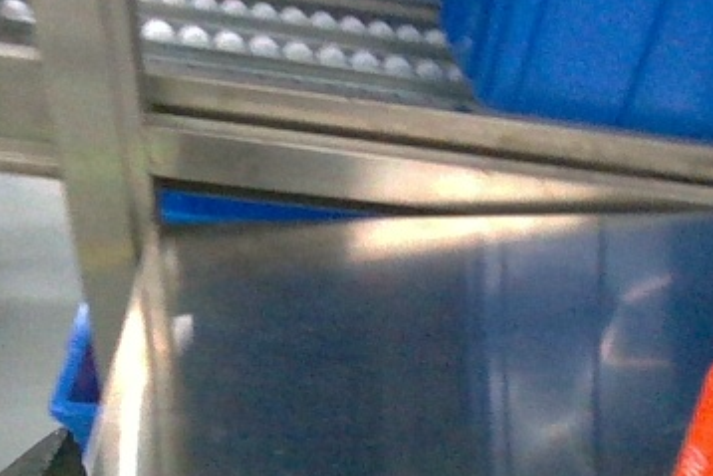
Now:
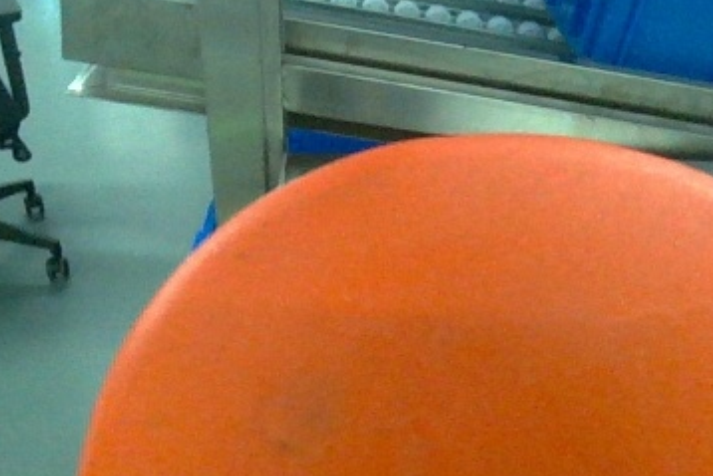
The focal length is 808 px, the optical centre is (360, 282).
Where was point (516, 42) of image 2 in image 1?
[415, 85]
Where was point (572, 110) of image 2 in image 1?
[469, 164]
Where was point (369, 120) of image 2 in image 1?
[249, 183]
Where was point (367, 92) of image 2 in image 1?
[243, 153]
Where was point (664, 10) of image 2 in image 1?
[561, 53]
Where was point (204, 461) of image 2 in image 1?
out of view
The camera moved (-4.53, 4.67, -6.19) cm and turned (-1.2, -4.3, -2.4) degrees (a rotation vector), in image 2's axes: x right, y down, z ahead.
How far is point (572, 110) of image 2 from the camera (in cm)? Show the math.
In image 1: (469, 164)
Lens distortion: small
Without the rotation = (469, 164) rotated by (1.2, 4.3, 2.4) degrees = (537, 151)
Disparity in y = 151 - 110 = 41 px
Pixels from centre = 151 - 282 = -131 px
Depth = (focal length · move down - pixels from centre · move ahead) / disparity = (808 · 4.67 - (-131) · (-6.19)) / 41 = (3773.36 - 810.89) / 41 = 2962.47 / 41 = 72.3 cm
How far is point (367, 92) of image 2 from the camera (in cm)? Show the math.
In image 1: (243, 153)
Lens distortion: small
Without the rotation = (243, 153) rotated by (1.2, 4.3, 2.4) degrees = (310, 133)
Disparity in x = 310 - 367 = -57 px
Pixels from centre = 310 - 360 = -50 px
Depth = (focal length · move right - pixels from centre · move ahead) / disparity = (808 · (-4.53) - (-50) · (-6.19)) / (-57) = (-3660.24 - 309.5) / (-57) = -3969.74 / (-57) = 69.6 cm
